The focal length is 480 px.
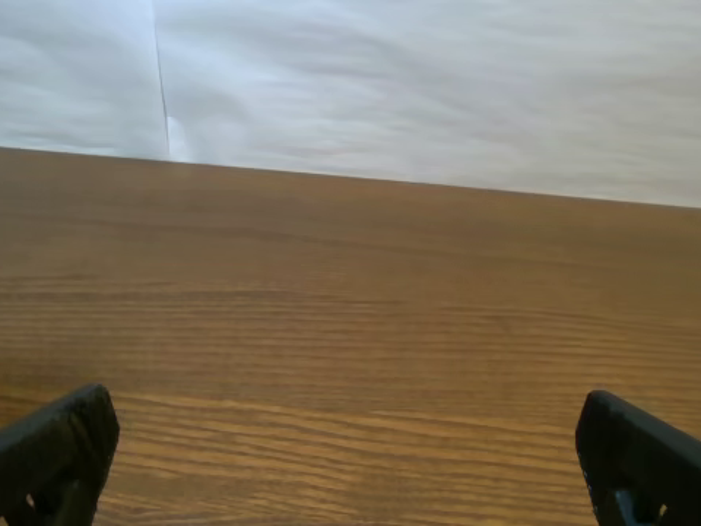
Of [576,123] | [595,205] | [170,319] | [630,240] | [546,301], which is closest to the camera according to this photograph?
[170,319]

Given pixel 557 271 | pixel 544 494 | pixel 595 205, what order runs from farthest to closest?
pixel 595 205
pixel 557 271
pixel 544 494

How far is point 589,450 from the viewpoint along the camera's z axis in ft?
0.31

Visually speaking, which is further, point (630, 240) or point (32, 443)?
point (630, 240)

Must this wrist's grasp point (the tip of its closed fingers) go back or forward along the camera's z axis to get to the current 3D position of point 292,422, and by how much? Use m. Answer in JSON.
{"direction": "forward", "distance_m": 0.201}

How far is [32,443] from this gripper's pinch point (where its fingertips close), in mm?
56

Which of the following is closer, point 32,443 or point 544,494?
point 32,443

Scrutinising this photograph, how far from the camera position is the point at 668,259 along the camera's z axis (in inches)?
20.79

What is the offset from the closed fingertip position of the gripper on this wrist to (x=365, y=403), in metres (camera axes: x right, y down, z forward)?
(0.011, 0.063, 0.220)

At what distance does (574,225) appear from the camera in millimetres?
578

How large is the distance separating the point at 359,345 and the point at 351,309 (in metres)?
0.04

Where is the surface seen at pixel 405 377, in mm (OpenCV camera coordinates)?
(39, 82, 342)

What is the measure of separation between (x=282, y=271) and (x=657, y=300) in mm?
358

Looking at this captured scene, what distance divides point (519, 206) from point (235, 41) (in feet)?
1.30

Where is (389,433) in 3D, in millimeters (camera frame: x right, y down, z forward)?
(24, 107, 300)

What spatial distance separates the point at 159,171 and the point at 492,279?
42.4 centimetres

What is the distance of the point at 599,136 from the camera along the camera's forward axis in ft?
1.98

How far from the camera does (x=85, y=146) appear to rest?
623 mm

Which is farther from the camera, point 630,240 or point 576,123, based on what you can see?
point 576,123

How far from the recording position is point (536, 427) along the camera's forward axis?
315 millimetres

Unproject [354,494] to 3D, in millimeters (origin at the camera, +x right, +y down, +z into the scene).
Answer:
(2, 129, 264)

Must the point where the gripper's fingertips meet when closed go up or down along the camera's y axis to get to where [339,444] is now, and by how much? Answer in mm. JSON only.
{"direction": "down", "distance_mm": 79}

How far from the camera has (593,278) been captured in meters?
0.48

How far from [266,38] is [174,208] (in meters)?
0.22

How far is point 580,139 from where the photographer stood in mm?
605

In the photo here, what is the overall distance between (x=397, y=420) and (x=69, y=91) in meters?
0.56

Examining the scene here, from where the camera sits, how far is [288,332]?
0.37m
